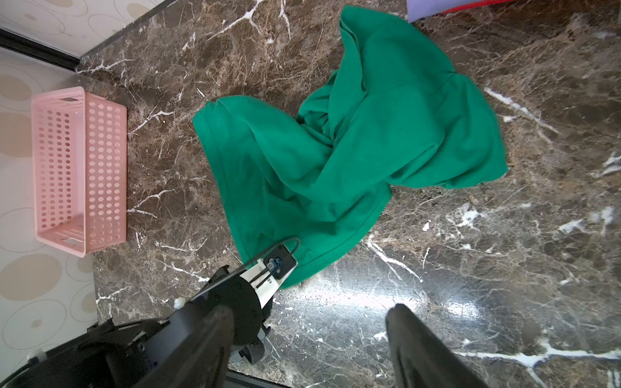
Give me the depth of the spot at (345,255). The camera is 12.9 inches from the spot at (345,255).
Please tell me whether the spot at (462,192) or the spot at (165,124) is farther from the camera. I think the spot at (165,124).
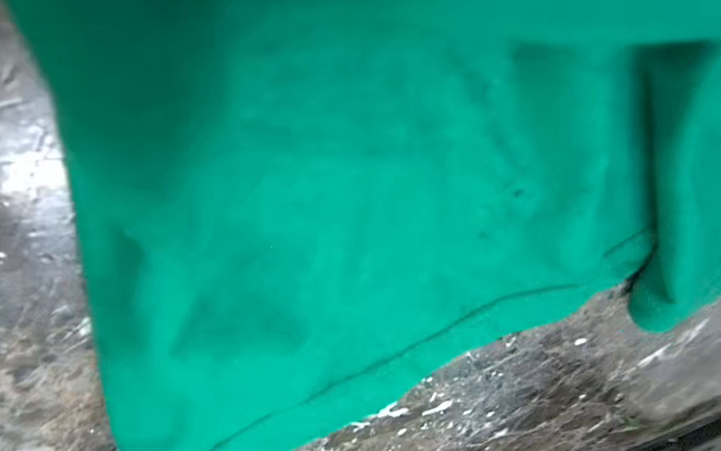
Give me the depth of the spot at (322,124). The camera is 4.5 inches from the spot at (322,124).
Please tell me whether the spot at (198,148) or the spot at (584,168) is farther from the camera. I think the spot at (584,168).
